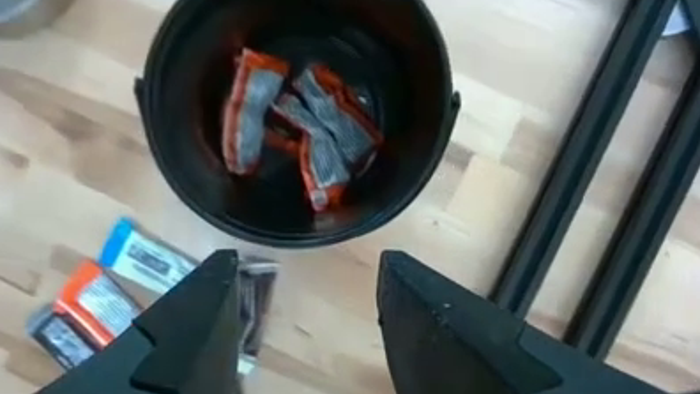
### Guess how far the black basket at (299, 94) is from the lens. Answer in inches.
14.8

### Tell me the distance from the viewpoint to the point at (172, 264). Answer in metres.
0.373

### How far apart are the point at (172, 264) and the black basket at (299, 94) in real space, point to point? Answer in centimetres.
14.1

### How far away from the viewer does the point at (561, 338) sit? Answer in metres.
0.404

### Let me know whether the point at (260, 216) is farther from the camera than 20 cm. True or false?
true

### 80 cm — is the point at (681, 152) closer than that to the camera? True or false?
true

